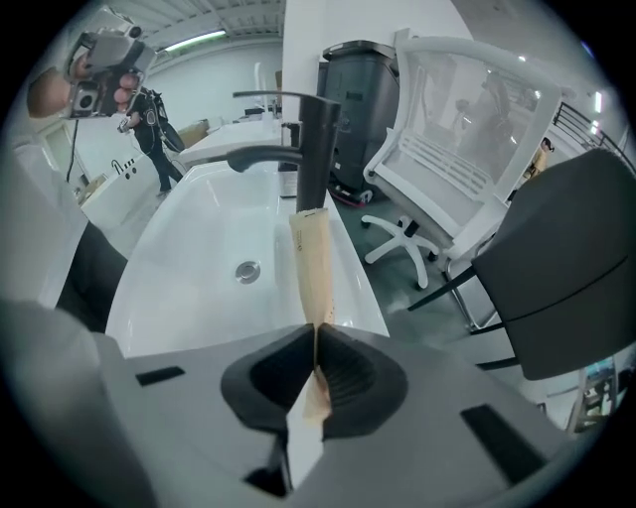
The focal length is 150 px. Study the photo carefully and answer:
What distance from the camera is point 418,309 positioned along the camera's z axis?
2.035ft

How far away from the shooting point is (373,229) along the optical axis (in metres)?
0.919

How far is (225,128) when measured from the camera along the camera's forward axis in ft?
2.555

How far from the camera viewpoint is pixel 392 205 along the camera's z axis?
1.099 meters

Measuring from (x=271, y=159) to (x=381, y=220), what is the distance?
2.623 ft

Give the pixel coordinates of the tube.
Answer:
(313, 263)

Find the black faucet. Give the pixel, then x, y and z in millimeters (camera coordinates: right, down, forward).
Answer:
(313,149), at (-4, -107, 139)

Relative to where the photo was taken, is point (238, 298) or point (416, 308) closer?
point (238, 298)

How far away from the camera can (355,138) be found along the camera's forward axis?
0.742m

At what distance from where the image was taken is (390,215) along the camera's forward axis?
40.22 inches

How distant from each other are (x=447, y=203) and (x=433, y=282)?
55.3 cm

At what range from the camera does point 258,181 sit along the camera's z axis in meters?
0.390

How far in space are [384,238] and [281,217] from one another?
30.88 inches

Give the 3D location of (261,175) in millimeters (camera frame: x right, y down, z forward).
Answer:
(-155, -216, 382)

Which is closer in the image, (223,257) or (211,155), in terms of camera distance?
(223,257)

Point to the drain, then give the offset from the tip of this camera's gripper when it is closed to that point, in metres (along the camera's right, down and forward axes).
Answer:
(247,270), offset (-0.153, -0.010, 0.223)

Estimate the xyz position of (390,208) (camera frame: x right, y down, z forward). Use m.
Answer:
(0.565, -0.332, 1.071)

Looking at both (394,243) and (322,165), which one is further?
(394,243)

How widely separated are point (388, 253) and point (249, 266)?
718 mm

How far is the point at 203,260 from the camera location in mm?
321
